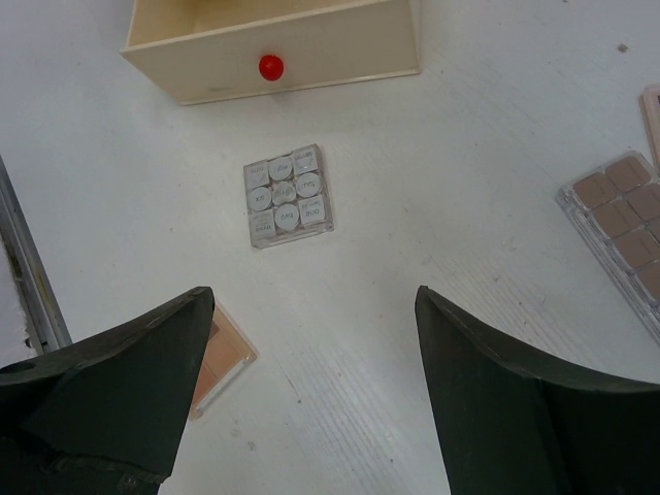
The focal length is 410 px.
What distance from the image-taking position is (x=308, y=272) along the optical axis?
0.304 m

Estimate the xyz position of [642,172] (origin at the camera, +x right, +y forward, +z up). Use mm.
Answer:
(190, 242, 49)

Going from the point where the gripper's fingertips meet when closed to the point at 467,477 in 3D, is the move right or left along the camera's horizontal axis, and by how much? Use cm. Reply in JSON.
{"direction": "right", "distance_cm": 3.9}

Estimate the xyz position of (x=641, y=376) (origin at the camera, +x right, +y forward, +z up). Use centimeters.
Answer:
(17.8, 22.8, -7.0)

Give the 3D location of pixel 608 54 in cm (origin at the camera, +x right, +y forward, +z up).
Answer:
(19.1, 27.4, 13.7)

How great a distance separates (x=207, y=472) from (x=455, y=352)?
261 mm

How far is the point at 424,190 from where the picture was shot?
292 millimetres

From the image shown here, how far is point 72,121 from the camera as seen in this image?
0.426 metres

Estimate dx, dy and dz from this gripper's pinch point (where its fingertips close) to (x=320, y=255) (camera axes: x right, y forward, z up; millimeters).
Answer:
(-1, 155, 15)

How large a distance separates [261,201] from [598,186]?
0.231 m

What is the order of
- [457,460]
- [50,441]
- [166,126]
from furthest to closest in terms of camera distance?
1. [166,126]
2. [457,460]
3. [50,441]

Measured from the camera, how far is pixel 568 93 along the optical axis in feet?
0.905

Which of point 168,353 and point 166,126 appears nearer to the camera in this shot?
point 168,353

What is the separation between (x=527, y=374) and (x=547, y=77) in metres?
0.281

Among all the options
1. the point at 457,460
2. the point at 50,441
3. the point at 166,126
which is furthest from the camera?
the point at 166,126

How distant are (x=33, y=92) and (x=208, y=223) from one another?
12.09 inches

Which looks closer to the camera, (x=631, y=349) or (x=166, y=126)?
(x=631, y=349)

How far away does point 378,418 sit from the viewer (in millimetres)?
266

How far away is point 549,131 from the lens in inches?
10.79

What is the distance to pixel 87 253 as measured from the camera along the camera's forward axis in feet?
1.236

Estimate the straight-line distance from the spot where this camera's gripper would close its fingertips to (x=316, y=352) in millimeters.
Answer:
149

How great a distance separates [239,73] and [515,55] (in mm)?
213

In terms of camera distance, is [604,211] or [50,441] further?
[604,211]

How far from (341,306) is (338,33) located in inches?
7.52

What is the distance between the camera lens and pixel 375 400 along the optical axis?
26.9 cm

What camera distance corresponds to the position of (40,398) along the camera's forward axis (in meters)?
0.062

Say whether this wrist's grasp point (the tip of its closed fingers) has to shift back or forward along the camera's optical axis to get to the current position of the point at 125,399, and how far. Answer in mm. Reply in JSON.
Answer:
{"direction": "back", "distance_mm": 61}
